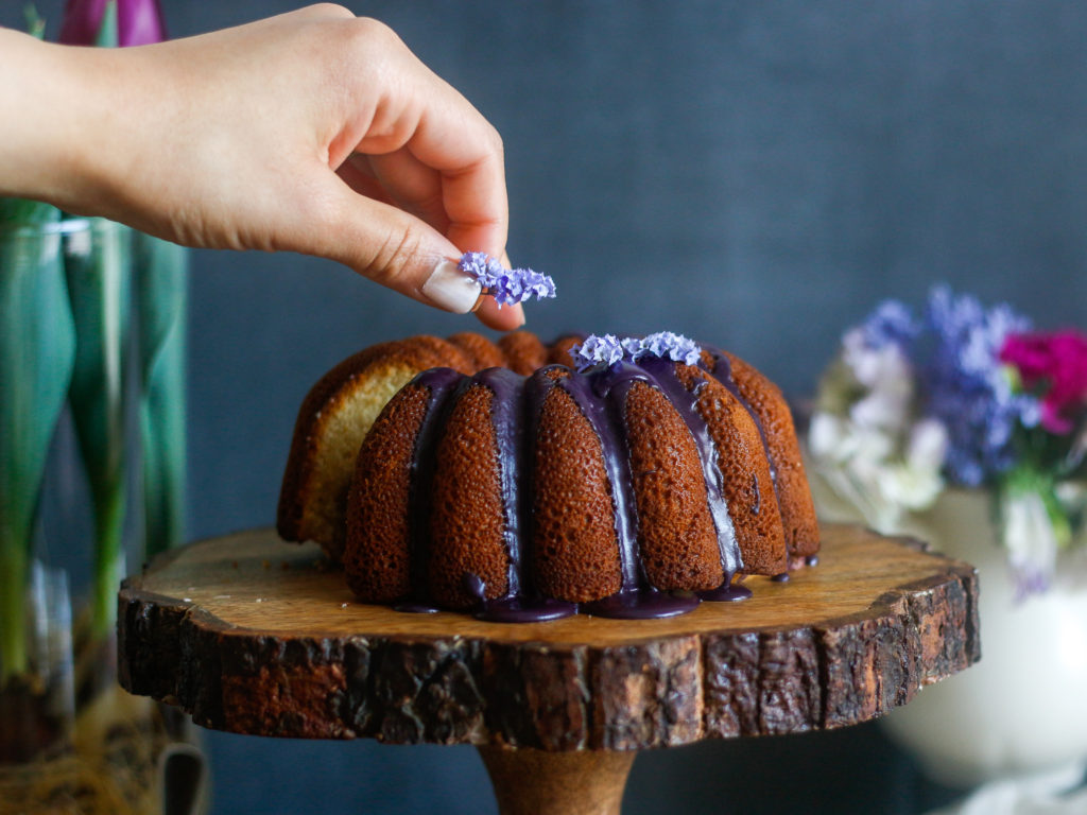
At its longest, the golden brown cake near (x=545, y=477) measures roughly 0.197 m.
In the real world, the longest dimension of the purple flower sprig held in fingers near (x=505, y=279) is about 0.040 m.
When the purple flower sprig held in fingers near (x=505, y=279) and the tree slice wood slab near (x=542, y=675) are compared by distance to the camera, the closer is the tree slice wood slab.
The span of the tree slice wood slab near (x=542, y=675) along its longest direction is 0.295 m.
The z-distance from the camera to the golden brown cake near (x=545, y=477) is 0.635 m.
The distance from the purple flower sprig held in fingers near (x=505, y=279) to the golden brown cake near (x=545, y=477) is 0.088 m.
